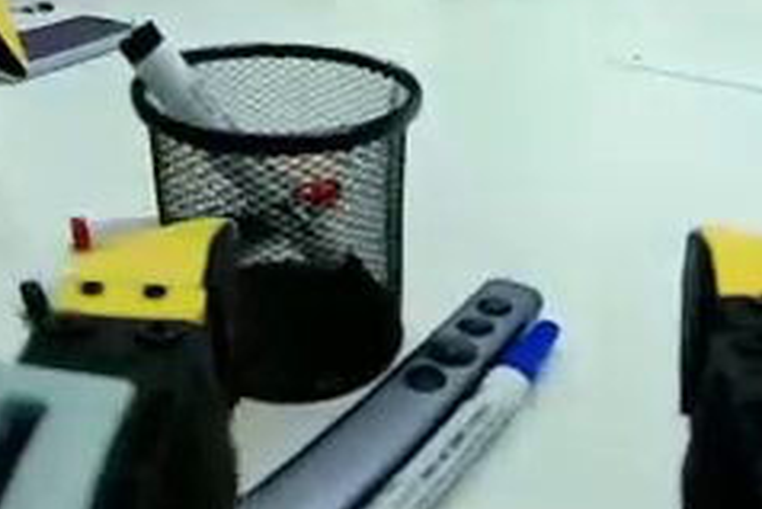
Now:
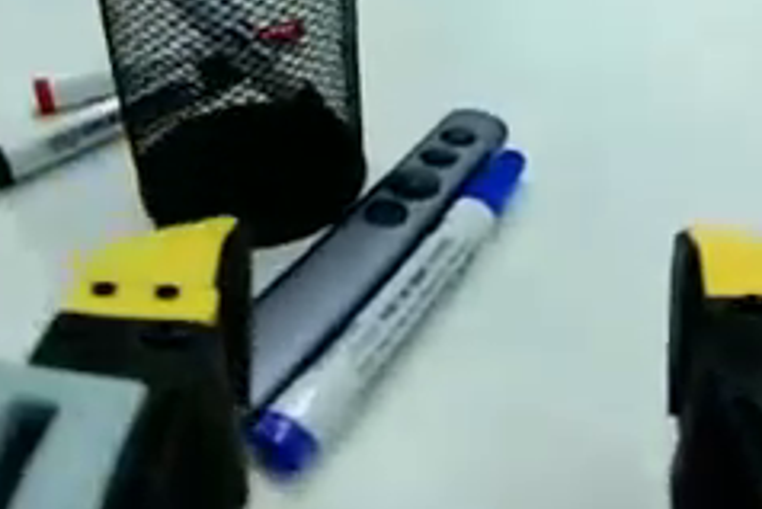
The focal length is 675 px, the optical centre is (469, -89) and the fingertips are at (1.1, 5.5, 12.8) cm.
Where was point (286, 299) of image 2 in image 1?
[328, 450]
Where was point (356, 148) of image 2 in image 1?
[394, 312]
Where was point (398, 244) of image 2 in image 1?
[436, 408]
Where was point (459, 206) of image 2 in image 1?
[495, 374]
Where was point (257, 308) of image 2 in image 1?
[297, 458]
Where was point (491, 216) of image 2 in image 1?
[525, 383]
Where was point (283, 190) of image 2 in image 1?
[324, 351]
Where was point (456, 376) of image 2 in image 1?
out of view
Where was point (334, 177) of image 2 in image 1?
[372, 337]
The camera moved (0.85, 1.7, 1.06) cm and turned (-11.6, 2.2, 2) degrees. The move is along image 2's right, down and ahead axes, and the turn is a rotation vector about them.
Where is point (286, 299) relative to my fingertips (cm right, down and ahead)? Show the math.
In image 1: (328, 450)
Lens distortion: large, but it mostly cancels out here
With the camera's turn undone = (328, 450) rotated by (11.6, -2.2, -2) degrees = (335, 262)
Shift in x = 335 - 286 = 49 px
Pixels from centre = 335 - 469 = -134 px
Depth = (focal length * move right - pixels from centre * move ahead) / shift = (675 * 0.85 - (-134) * 1.06) / 49 = (573.75 - (-142.04)) / 49 = 715.79 / 49 = 14.6 cm
Right of the camera ~ -4.6 cm
Down from the camera ~ 9.8 cm
Offset = (right, down, depth) - fingertips = (-4.6, 9.8, 14.6) - (1.1, 5.5, 12.8) = (-5.7, 4.3, 1.8) cm
Between the fingers? no
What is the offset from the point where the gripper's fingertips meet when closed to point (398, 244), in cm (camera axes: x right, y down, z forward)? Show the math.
In image 1: (436, 408)
Lens distortion: too large to triangulate
Depth ~ 17.1 cm
Right of the camera ~ -2.0 cm
Down from the camera ~ 9.3 cm
Offset = (right, down, depth) - fingertips = (-2.0, 9.3, 17.1) - (1.1, 5.5, 12.8) = (-3.1, 3.8, 4.3) cm
Between the fingers? no
